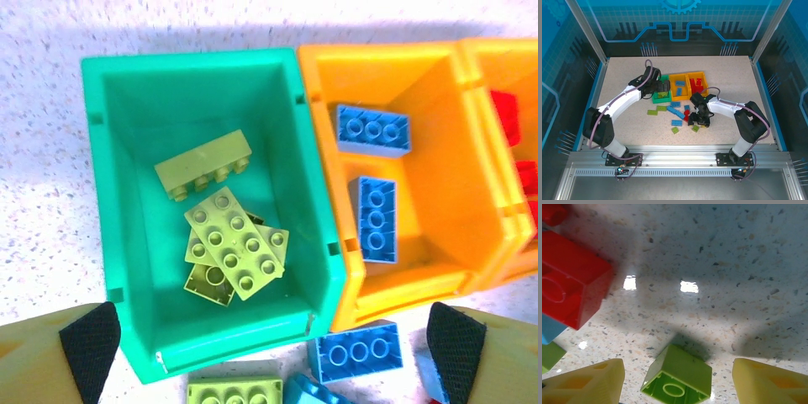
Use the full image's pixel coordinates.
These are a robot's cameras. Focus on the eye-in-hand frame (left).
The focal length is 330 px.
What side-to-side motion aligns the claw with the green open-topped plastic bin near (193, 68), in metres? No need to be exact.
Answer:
left: 0.05
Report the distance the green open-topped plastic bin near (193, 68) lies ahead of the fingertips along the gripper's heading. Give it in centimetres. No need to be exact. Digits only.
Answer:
13
